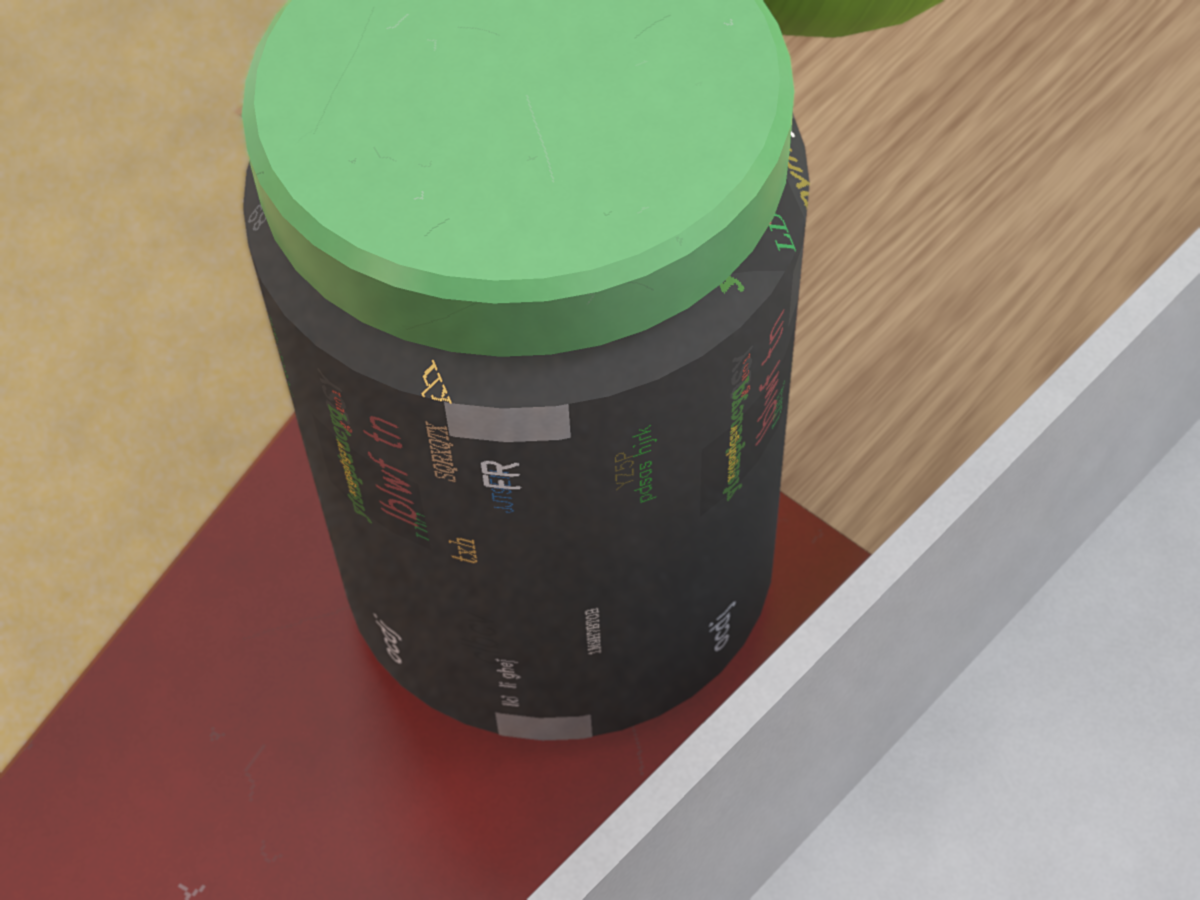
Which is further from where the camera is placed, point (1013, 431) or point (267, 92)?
point (1013, 431)

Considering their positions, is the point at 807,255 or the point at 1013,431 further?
the point at 807,255

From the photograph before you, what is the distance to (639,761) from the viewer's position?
33.5 centimetres

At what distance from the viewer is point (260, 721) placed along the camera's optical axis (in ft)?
1.120

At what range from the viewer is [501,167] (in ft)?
0.799

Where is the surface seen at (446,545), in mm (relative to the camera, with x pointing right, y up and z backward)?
(-23, -14, -280)

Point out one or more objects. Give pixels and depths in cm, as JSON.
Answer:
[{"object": "jar", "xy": [536, 334], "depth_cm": 23.9}]

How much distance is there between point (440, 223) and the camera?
0.783ft

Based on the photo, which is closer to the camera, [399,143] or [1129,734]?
[399,143]

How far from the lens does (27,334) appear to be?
1.234 m

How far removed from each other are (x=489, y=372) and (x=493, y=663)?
0.252ft

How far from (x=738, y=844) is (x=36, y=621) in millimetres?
899

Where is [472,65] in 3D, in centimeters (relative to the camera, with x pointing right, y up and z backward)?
(-1.7, 5.1, -25.4)

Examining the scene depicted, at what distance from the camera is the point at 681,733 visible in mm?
338

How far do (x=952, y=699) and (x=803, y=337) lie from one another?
0.086 m

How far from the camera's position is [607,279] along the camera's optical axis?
0.770 ft

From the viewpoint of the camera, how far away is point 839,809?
0.325m

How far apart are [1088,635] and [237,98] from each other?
1098 mm
